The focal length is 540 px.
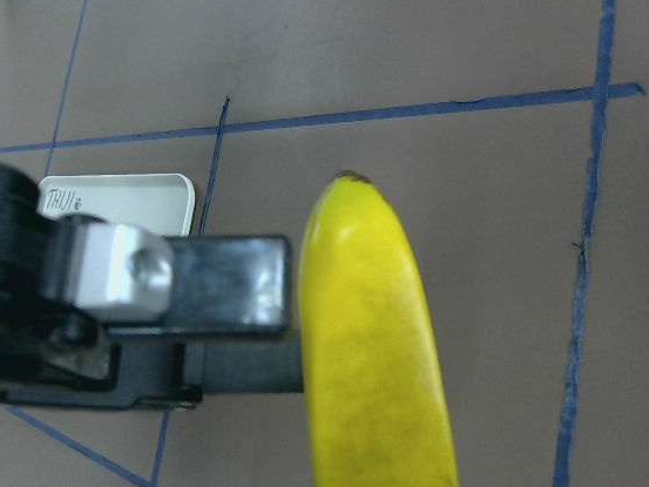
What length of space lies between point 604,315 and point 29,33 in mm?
1081

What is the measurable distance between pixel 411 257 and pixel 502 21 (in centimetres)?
36.0

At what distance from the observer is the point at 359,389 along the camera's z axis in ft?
0.438

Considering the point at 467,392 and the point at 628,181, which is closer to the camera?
the point at 628,181

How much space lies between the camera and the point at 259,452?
50.7cm

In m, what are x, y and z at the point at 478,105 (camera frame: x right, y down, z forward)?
(0.123, -0.111, 0.430)

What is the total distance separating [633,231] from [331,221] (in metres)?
0.283

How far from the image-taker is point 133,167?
0.720 metres

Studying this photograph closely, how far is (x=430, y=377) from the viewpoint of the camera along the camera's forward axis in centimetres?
13.4

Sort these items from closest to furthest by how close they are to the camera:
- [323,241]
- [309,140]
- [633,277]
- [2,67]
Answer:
1. [323,241]
2. [633,277]
3. [309,140]
4. [2,67]

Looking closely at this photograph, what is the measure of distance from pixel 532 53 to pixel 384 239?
13.26 inches

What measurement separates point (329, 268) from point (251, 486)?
0.429 m

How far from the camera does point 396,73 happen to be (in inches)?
19.12

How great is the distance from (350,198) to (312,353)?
43 mm

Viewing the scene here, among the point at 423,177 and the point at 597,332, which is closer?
the point at 597,332

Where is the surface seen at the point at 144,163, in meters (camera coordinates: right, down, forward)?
(-0.232, -0.103, 0.705)

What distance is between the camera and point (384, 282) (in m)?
0.139

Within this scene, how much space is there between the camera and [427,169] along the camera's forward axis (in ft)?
1.471

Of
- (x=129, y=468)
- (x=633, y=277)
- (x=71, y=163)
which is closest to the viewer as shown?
(x=633, y=277)

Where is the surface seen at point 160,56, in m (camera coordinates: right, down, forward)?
(-0.220, -0.251, 0.729)

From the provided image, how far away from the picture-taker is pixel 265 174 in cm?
56.5

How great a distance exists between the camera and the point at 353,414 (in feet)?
0.435

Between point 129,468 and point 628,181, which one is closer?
point 628,181
